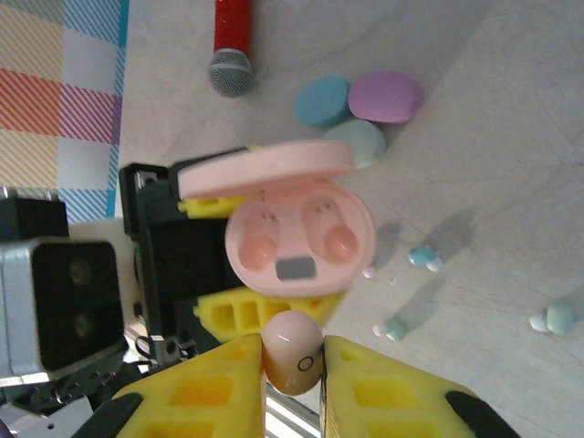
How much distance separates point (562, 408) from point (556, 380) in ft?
0.060

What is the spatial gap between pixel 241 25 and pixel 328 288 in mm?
361

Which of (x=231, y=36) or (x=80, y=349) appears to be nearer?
(x=80, y=349)

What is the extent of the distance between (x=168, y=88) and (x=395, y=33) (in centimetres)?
34.3

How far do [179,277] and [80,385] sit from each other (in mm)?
145

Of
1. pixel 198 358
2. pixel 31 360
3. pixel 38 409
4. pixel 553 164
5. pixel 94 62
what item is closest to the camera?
pixel 198 358

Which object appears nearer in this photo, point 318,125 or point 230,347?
point 230,347

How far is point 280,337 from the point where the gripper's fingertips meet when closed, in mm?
15

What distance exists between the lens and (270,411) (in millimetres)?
416

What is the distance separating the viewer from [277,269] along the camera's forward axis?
0.134 m

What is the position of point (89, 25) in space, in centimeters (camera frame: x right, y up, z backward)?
(-33.3, 32.9, -59.8)

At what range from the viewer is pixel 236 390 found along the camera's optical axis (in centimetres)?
6.5

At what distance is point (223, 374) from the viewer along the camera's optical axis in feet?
0.230

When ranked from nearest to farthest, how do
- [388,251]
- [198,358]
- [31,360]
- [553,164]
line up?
[198,358] < [31,360] < [553,164] < [388,251]

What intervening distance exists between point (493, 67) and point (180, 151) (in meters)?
0.390

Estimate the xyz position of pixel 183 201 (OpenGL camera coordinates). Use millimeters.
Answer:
(-44, 8, -154)

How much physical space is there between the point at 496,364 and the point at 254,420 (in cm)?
27.5

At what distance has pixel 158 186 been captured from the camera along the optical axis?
159 mm

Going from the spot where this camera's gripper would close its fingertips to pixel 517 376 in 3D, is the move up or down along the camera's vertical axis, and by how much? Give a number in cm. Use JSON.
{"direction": "down", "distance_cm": 8.0}

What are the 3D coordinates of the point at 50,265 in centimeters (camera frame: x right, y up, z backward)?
(-7.4, -1.4, -11.1)

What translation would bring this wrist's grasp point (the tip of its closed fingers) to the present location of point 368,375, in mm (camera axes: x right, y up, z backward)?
(14, 5, 24)

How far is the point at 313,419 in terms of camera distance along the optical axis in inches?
14.88

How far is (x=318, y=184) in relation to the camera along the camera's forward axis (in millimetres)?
129

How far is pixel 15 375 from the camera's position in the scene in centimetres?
10.2

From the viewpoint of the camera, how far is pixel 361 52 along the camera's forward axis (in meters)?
0.332

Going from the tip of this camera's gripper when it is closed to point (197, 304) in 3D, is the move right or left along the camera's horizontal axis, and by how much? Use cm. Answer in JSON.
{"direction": "left", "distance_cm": 4.0}
